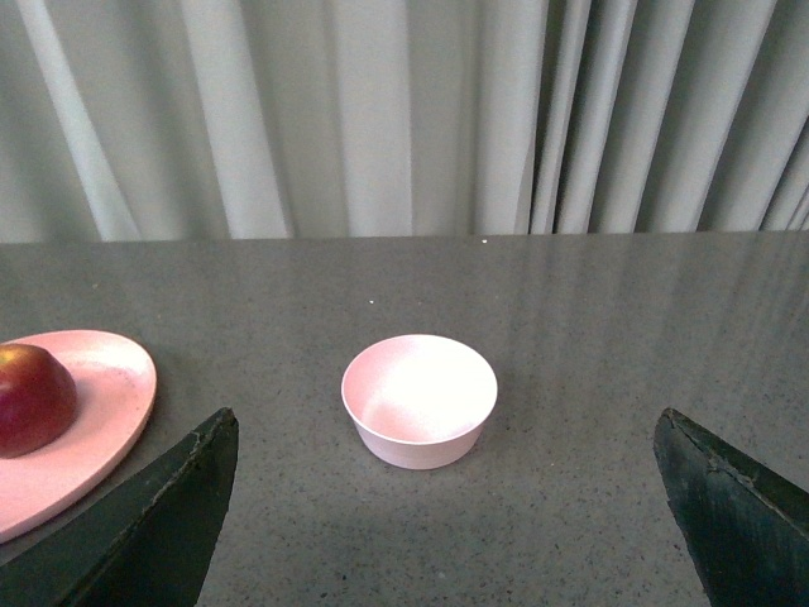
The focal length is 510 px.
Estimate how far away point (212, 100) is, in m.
0.630
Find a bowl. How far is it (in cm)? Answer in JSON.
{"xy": [420, 398], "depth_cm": 44.4}
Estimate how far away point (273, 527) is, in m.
0.340
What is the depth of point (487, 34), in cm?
58.7
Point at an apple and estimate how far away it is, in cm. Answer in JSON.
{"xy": [32, 398], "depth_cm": 37.6}
